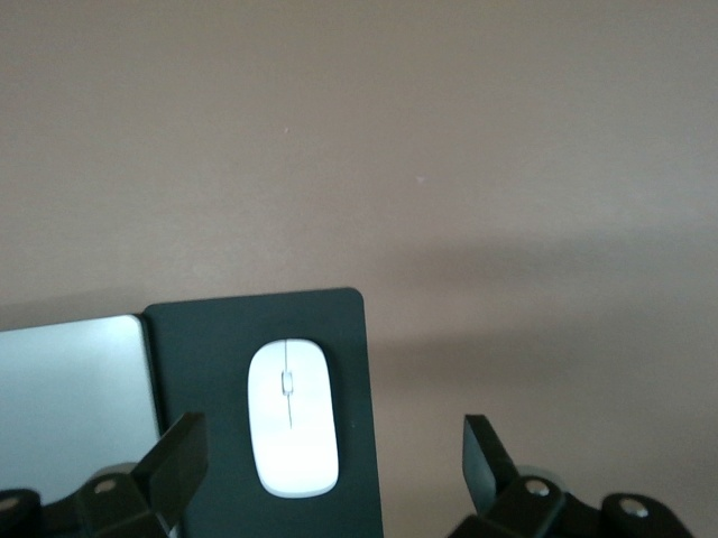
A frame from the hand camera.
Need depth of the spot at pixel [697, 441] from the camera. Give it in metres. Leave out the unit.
0.32
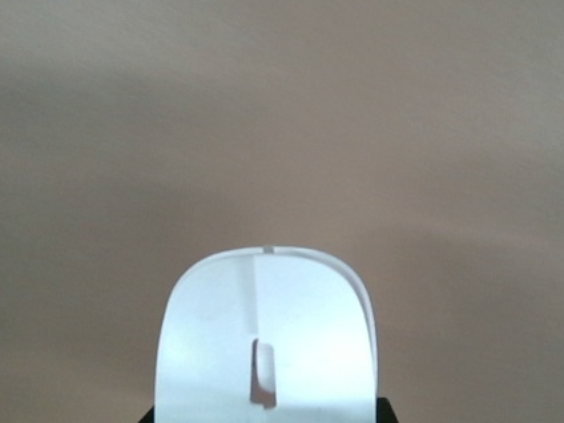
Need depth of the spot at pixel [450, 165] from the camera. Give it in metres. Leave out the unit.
0.23
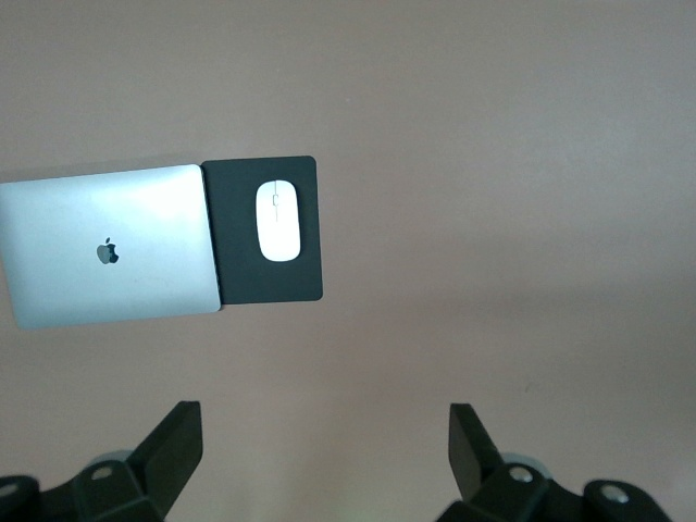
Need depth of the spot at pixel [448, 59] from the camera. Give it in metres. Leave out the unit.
0.58
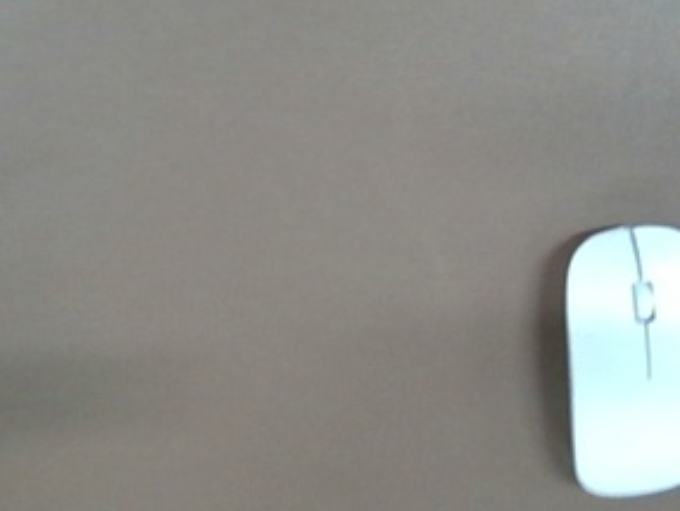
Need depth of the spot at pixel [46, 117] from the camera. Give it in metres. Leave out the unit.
0.35
